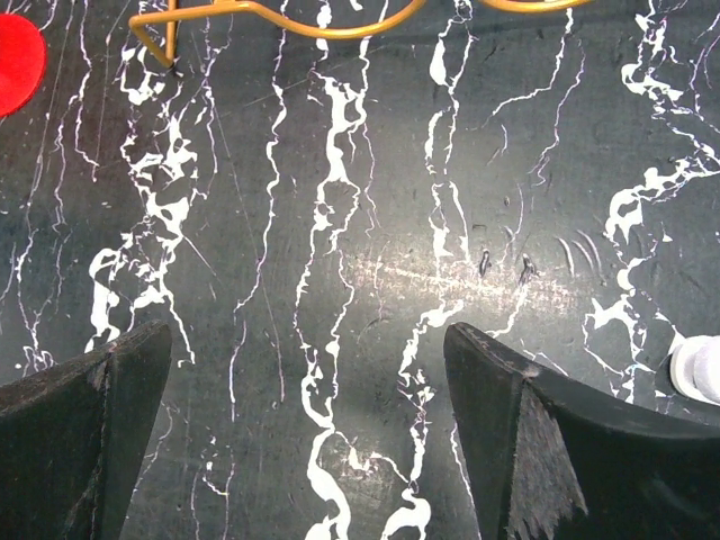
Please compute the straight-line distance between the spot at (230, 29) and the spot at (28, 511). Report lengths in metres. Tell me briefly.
From the spot at (230, 29) to the spot at (28, 511) it is 0.290 m.
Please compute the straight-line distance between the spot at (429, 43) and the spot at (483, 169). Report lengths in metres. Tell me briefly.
From the spot at (429, 43) to the spot at (483, 169) it is 0.080 m.
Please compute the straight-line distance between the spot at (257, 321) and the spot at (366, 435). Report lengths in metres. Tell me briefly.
From the spot at (257, 321) to the spot at (366, 435) it is 0.084 m.
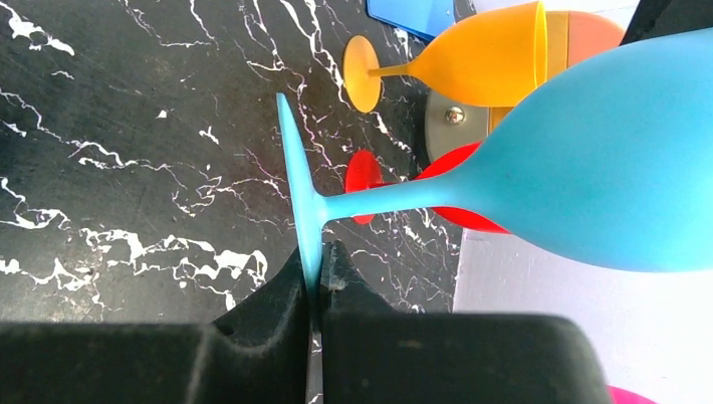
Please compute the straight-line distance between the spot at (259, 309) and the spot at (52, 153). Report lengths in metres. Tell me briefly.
From the spot at (259, 309) to the spot at (52, 153) it is 0.162 m.
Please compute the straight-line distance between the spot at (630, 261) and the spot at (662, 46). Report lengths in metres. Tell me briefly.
From the spot at (630, 261) to the spot at (662, 46) it is 0.061 m.
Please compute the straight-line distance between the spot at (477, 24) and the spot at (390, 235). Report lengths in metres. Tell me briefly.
From the spot at (477, 24) to the spot at (390, 235) it is 0.245 m.
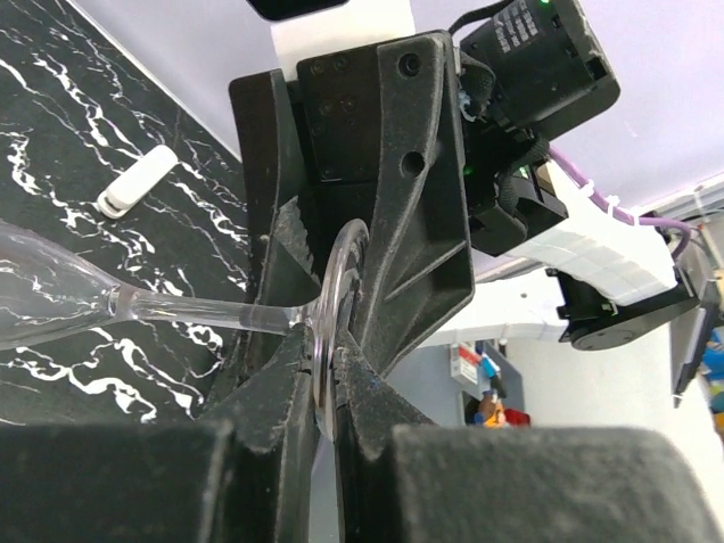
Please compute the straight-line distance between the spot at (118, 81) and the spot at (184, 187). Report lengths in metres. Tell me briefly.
From the spot at (118, 81) to the spot at (184, 187) it is 0.149 m.
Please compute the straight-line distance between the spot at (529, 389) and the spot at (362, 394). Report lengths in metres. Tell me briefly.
From the spot at (529, 389) to the spot at (362, 394) it is 2.784 m.
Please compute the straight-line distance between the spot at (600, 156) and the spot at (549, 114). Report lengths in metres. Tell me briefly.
From the spot at (600, 156) to the spot at (549, 114) it is 0.491 m.
